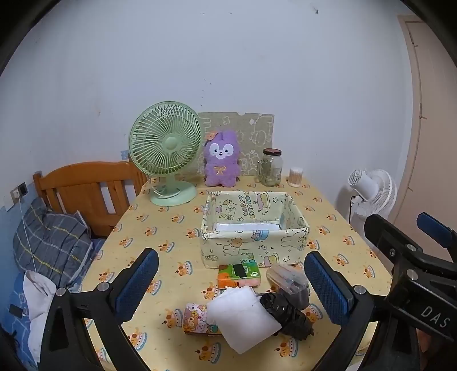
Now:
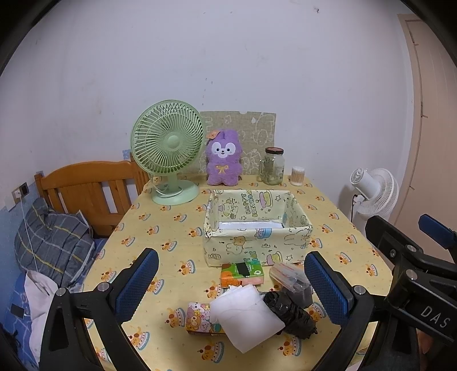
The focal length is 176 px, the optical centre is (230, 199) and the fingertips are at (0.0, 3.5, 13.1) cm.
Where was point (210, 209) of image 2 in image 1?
[207, 210]
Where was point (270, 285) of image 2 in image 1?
[266, 286]
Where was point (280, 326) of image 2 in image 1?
[276, 327]
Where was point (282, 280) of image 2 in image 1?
[279, 282]
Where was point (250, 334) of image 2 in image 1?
[247, 335]
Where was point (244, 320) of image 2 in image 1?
[241, 321]
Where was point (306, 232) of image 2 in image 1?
[303, 234]
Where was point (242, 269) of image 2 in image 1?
[239, 270]
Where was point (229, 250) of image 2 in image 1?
[226, 251]
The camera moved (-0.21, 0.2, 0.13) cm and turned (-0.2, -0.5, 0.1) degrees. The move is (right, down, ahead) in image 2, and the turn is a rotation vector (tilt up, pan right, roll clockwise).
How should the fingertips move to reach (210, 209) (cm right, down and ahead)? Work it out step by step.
Match in image 1: (207, 210)
Lens distortion: small
Without the rotation = (207, 210) rotated by (0.2, 0.5, -0.1) degrees = (209, 209)
Parallax in x = 209 - 210 = -1 px, too small to triangulate
Depth by eye ≈ 35.2 cm
Right of the camera = (x - centre x) × depth / focal length = (210 - 230) × 35.2 / 176 = -4.0 cm
Down from the camera = (y - centre y) × depth / focal length = (209 - 199) × 35.2 / 176 = 2.0 cm
From the fingertips = (right, down, depth) - fingertips = (-4.0, 2.0, 35.2) - (0.0, 3.5, 13.1) = (-4.0, -1.5, 22.1) cm
If I closed now, would that point be between the fingertips? no
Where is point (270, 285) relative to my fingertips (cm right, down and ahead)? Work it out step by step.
Match in image 1: (266, 286)
Lens distortion: too large to triangulate
Depth by eye ≈ 29.3 cm
Right of the camera ≈ 7.3 cm
Down from the camera ≈ 15.9 cm
From the fingertips = (right, down, depth) - fingertips = (7.3, 15.9, 29.3) - (0.0, 3.5, 13.1) = (7.3, 12.4, 16.2) cm
If I closed now, would that point be between the fingertips? no
